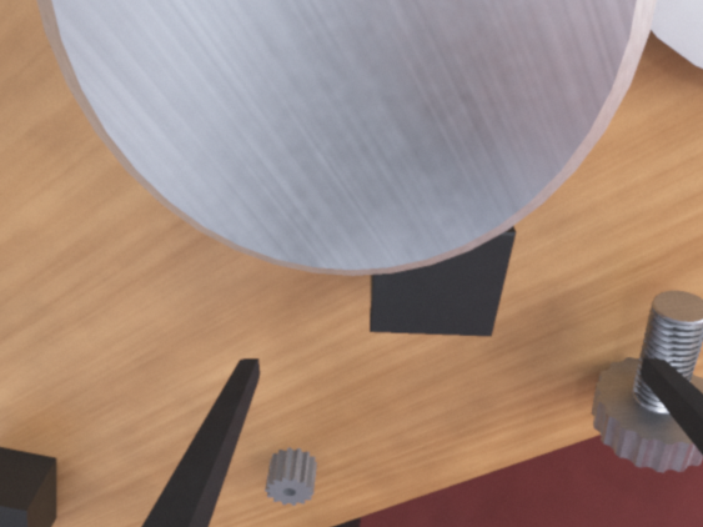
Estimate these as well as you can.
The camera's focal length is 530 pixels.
Estimate the camera's range to the bolt at (633, 402). 8.6 inches
Say the depth of the block at (445, 294). 6.6 inches
Is the gear at (291, 476) or the can at (349, 99) the nearer one? the can
Could you estimate how far pixel (201, 316) is from the camera? 9.2 inches
Is pixel (415, 408) nearer to the point the photo was taken from than pixel (15, 149)? Write 1 for yes and 0 for no. 0
Give me the range from the camera to pixel (120, 227). 8.2 inches
Work out how far pixel (637, 209) is from the camera's viewpoint. 7.7 inches
